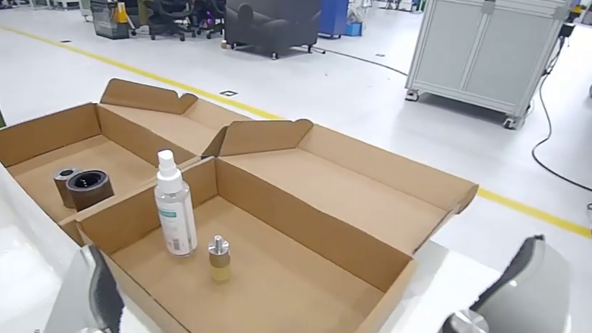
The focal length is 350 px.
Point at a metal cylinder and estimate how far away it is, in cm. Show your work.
Position in the image: (89, 188)
Edge pixels: (71, 195), (108, 177)
Span in pixels = √((108 − 71)² + (195 − 177)²) = 41 px
True span ≈ 4.9 cm
Depth = focal length × true span ÷ span in pixels = 350 × 4.9 ÷ 41 = 41.8 cm
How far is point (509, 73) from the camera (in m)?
2.175
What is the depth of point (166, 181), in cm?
37.9
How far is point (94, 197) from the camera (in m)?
0.440
